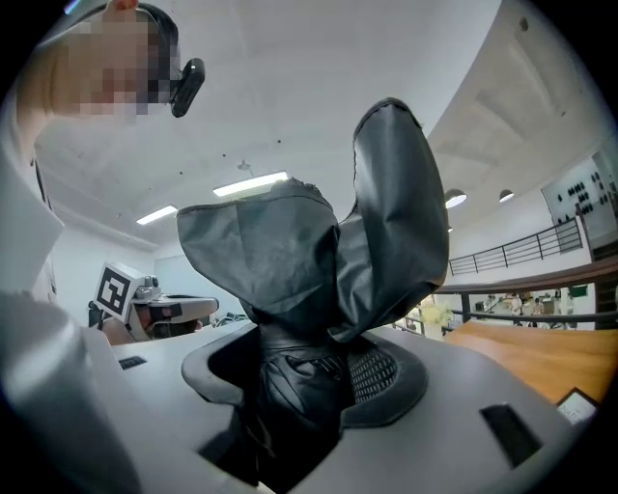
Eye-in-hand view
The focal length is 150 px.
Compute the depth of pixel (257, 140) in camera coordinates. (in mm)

2021 mm.

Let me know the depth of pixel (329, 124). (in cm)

197.7 cm.

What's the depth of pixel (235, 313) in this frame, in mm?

2602 mm.

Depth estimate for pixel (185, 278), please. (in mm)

2698 mm.

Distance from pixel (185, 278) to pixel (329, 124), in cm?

420.4 cm.

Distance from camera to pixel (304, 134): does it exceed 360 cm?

No.

